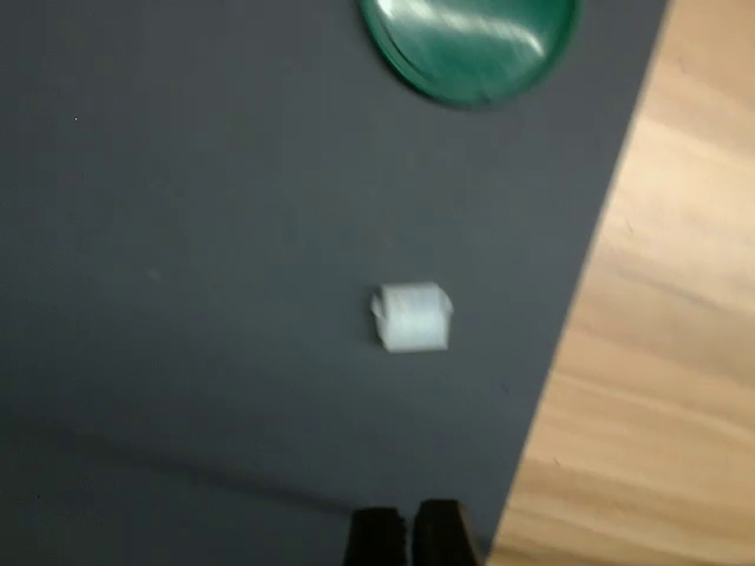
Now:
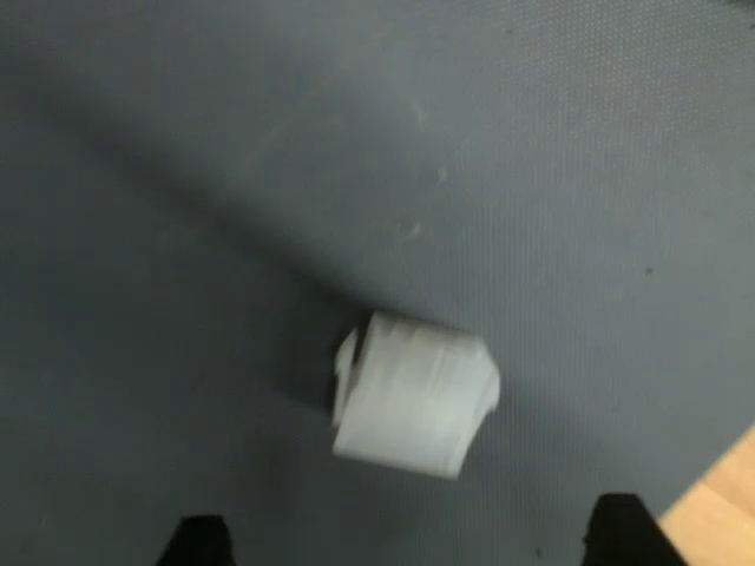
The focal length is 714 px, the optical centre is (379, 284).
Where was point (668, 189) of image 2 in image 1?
[490, 193]
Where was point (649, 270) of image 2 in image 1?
[497, 231]
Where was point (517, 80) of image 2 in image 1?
[408, 170]
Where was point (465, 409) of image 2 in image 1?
[438, 314]
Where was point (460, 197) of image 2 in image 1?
[403, 225]
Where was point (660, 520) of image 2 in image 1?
[559, 353]
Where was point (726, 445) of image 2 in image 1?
[572, 303]
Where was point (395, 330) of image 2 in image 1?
[395, 291]
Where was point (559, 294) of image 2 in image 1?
[463, 254]
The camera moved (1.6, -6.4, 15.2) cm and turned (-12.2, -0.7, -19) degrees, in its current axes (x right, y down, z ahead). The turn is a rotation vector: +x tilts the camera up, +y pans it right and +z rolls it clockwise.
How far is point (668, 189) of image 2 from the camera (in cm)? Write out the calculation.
Match in image 1: (490, 193)
Lens distortion: small
Without the rotation = (490, 193) rotated by (12.2, 0.7, 19) degrees = (555, 80)
Shift in x = 555 − 668 = -113 px
Pixels from centre = 555 − 379 = 176 px
Depth = (focal length × move right − pixels from centre × move ahead) ÷ shift = (714 × 1.6 − 176 × 15.2) ÷ (-113) = (1142.4 − 2675.2) ÷ (-113) = -1532.8 ÷ (-113) = 13.6 cm
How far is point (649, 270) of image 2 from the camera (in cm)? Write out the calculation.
Match in image 1: (497, 231)
Lens distortion: small
Without the rotation = (497, 231) rotated by (12.2, 0.7, 19) degrees = (547, 121)
Shift in y = 121 − 270 = -149 px
Pixels from centre = 121 − 284 = -163 px
Depth = (focal length × move down − pixels from centre × move ahead) ÷ shift = (714 × (-6.4) − (-163) × 15.2) ÷ (-149) = (-4569.6 − (-2477.6)) ÷ (-149) = -2092 ÷ (-149) = 14.0 cm
